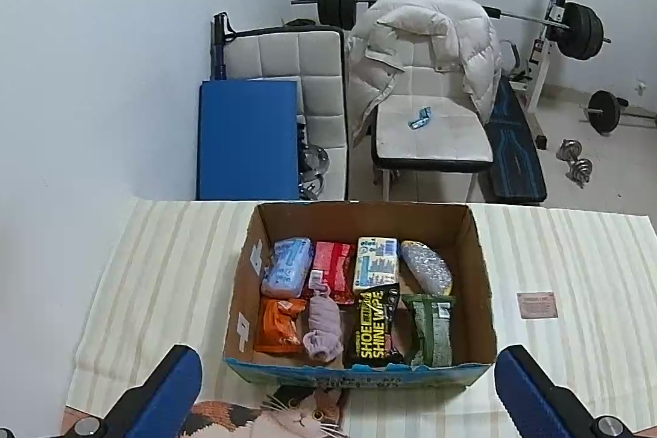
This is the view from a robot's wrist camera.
> Would the open cardboard box at [479, 277] be left of centre in a horizontally flipped copy of this image?
yes
> Were this image turned on its side counterclockwise, would the blue pack at [289, 266] be shown below or above the green pack at [431, 331]?
below
> If x increases rightward in the image, is the image x of the orange pack at [278, 326] minus the image x of the green pack at [431, 331] positive or negative?
negative
